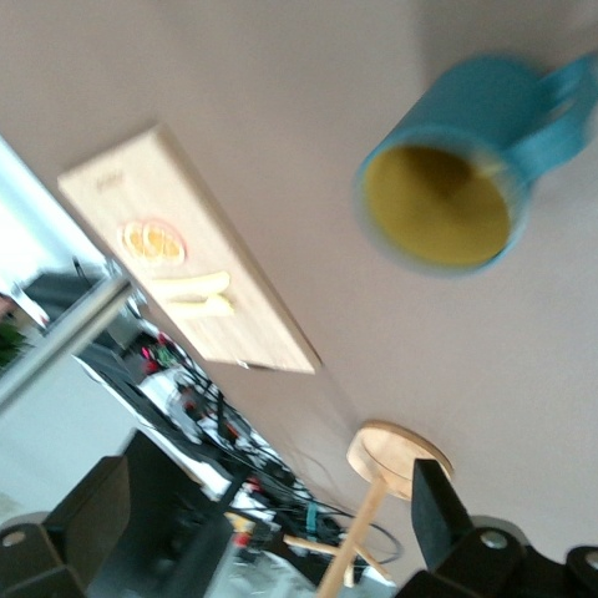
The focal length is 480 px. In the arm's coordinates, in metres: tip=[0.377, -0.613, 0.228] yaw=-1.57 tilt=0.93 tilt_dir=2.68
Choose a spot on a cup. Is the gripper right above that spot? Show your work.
Cup: pixel (525, 118)
Where the gripper would land: (484, 137)
Gap right in the picture ≈ 0.022 m
Gap up in the picture ≈ 0.042 m
Picture right, in the arm's axes = (cos(yaw), sin(yaw)) = (cos(-1.57), sin(-1.57)) = (0.001, -1.000)
Picture up, in the arm's axes = (-sin(yaw), cos(yaw)) = (1.000, 0.001)
Move = gap right × picture right + gap up × picture up = 0.022 × (0.001, -1.000) + 0.042 × (1.000, 0.001) = (0.042, -0.022) m
Goal = tip + move = (0.377, -0.613) + (0.042, -0.022) = (0.419, -0.635) m
Length of the move = √(0.042² + (-0.022)²) = 0.047 m
Lined up (within 0.02 m)? 0.047 ≥ 0.02, so no
